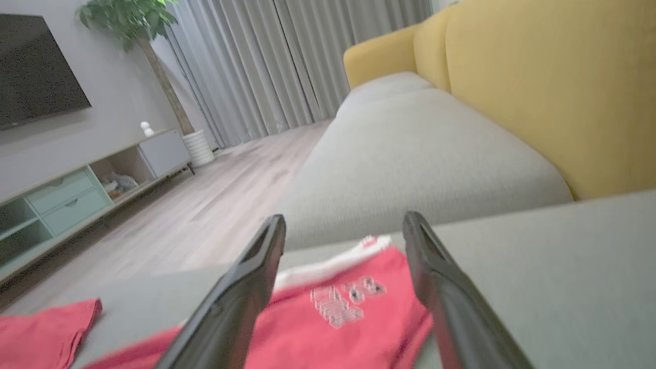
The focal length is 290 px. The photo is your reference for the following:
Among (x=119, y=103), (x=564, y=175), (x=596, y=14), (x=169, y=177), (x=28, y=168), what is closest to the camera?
(x=596, y=14)

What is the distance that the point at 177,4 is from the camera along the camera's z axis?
11.276 ft

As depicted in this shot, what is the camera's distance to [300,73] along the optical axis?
139.18 inches

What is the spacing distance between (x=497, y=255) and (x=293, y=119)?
3.652 m

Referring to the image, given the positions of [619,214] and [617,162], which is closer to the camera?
[619,214]

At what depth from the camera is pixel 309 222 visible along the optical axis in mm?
553

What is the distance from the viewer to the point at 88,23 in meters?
2.669

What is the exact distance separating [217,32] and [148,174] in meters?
1.935

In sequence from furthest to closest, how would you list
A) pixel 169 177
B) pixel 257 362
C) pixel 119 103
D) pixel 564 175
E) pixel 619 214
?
pixel 169 177, pixel 119 103, pixel 564 175, pixel 619 214, pixel 257 362

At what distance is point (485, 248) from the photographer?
27.7cm

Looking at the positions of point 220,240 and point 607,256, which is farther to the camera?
point 220,240

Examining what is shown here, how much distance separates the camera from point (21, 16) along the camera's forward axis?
2070mm

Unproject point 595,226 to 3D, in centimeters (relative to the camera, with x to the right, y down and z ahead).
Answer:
(25.7, 4.0, 26.2)

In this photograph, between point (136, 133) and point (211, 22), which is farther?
point (211, 22)

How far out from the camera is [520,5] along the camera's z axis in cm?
57.6

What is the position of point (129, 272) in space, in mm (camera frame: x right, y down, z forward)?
(-964, 428, 1422)

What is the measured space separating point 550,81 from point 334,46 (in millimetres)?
3192

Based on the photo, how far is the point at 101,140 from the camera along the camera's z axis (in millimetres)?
2547

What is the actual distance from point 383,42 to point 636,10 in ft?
7.900

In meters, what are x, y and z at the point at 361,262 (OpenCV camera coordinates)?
(0.035, 0.081, 0.296)

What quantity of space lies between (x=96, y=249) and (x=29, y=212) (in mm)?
405

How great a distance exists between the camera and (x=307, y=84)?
357.8 cm

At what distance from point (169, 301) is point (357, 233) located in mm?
302
